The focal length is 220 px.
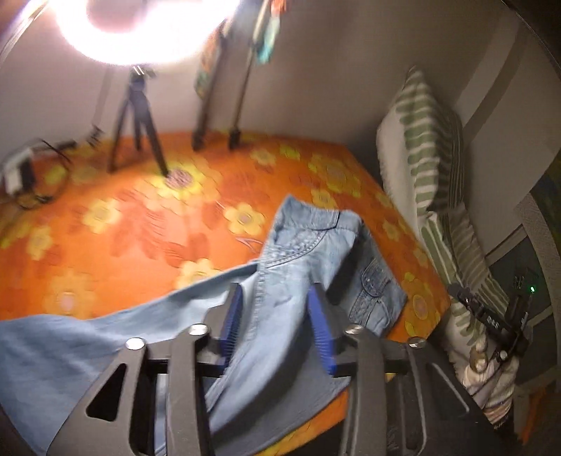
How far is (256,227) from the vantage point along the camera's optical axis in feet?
1.193

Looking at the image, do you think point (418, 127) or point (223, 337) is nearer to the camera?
point (223, 337)

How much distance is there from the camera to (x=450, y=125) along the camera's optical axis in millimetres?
538

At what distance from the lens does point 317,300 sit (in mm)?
103

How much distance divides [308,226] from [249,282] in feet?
0.495

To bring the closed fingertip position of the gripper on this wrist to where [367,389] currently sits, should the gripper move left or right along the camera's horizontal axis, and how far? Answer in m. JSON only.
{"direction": "right", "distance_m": 0.027}

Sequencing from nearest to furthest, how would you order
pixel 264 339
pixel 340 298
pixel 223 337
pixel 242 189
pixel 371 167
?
pixel 223 337
pixel 264 339
pixel 340 298
pixel 242 189
pixel 371 167

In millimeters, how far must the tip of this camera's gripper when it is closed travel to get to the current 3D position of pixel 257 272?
165

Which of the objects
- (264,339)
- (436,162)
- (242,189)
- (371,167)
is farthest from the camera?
(371,167)

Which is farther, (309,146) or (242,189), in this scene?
(309,146)

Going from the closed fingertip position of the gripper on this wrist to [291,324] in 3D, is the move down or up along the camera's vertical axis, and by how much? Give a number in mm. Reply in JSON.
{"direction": "down", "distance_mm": 84}

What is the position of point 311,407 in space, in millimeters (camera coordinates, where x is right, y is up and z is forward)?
(43, -220, 204)

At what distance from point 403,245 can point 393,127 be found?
0.378 metres

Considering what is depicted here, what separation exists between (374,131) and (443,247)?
0.460 m

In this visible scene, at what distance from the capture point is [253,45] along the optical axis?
0.273 metres

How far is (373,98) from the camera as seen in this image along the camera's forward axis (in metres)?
0.549

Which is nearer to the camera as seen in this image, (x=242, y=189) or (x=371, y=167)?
(x=242, y=189)

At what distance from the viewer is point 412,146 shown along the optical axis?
1.782 ft

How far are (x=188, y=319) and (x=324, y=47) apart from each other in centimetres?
62.9

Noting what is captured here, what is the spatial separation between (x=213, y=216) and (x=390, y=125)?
0.613 m

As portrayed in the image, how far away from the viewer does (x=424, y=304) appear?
1.286 feet

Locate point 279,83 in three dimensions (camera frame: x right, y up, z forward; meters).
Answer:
(0.005, 0.370, 0.451)

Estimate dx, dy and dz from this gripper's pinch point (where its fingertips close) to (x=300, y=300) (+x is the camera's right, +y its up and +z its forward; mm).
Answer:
(31, -56, 148)

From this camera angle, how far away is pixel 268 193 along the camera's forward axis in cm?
42.4

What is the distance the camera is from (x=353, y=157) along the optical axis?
693 millimetres

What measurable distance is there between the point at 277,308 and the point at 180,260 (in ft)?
0.488

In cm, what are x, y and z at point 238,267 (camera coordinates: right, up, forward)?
(-5.3, -4.9, 29.1)
